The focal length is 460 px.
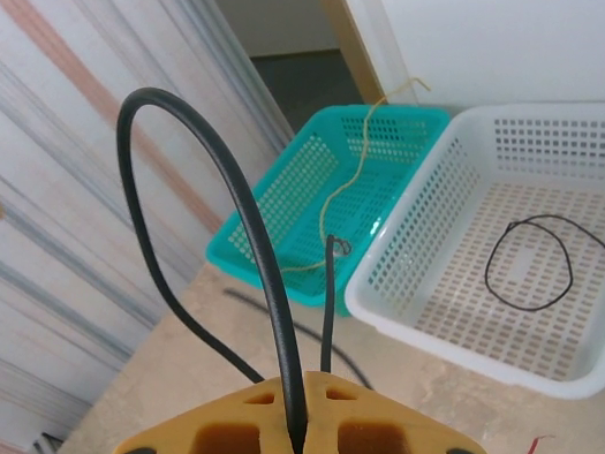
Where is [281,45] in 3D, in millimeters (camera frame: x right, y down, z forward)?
(-149, -1308, 3273)

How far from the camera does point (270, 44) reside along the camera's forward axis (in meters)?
3.324

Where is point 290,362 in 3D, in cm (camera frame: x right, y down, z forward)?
(-0.2, 2.2, 7.3)

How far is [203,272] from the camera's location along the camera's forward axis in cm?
84.4

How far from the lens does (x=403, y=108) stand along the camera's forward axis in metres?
0.697

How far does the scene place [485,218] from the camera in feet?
2.037

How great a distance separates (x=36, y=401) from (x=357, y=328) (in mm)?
562

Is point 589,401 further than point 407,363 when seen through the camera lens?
No

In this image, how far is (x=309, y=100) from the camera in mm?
2762

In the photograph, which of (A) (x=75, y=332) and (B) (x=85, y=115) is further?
(A) (x=75, y=332)

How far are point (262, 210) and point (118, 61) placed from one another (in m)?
0.340

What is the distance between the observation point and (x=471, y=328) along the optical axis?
0.530m

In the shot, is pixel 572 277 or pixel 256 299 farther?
pixel 256 299

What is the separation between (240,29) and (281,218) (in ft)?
9.899

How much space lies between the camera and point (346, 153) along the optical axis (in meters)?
0.832

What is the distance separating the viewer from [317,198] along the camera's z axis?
2.670ft

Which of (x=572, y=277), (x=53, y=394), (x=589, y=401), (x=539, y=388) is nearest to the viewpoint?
(x=539, y=388)

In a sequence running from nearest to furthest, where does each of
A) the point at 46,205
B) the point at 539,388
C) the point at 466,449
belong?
the point at 466,449 → the point at 539,388 → the point at 46,205

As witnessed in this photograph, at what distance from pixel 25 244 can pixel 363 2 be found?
648mm

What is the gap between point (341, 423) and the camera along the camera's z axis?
71 mm

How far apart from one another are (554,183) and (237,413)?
25.08 inches

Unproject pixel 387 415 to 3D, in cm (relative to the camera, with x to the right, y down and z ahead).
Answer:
(1.4, 3.0, 7.3)

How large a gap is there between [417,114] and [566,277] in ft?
1.007
